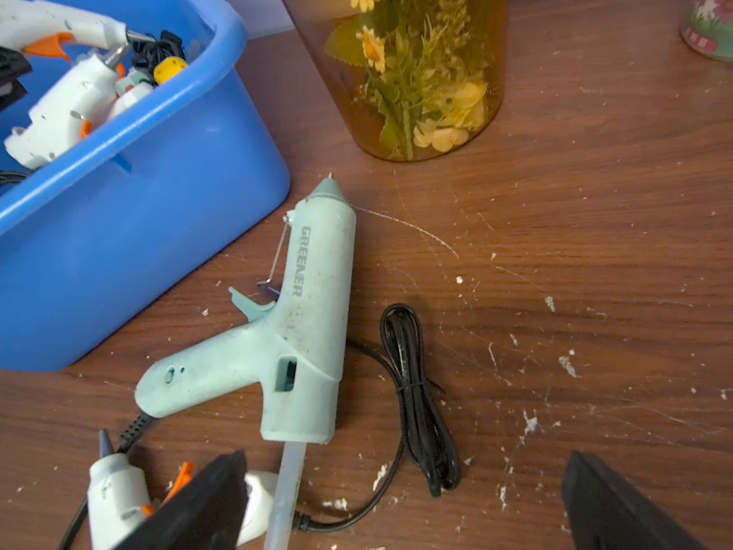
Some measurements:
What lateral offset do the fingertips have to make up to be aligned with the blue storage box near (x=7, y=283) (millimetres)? That's 243 mm left.
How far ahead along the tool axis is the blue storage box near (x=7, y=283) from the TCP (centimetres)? 12.8 cm from the fingertips.
